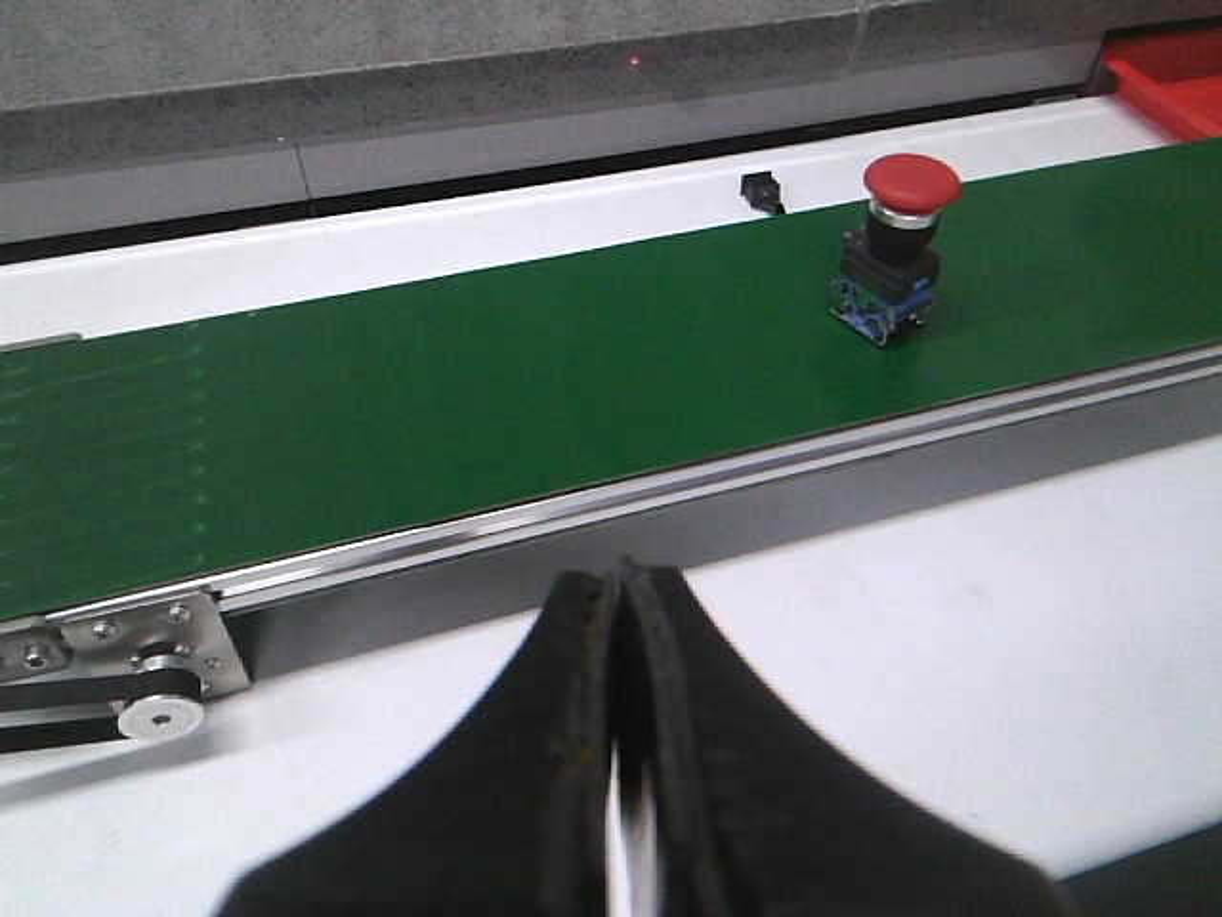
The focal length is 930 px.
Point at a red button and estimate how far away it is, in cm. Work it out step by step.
Pixel: (909, 182)
Endpoints: (865, 183), (959, 183)
Apparent span = 959 − 865 = 94 px
Real span ≈ 3.5 cm
Depth = focal length × real span ÷ apparent span = 930 × 3.5 ÷ 94 = 34.6 cm
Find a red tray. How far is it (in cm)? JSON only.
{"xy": [1169, 71], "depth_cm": 73.3}
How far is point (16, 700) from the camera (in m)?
0.310
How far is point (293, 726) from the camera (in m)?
0.365
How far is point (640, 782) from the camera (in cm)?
9.8
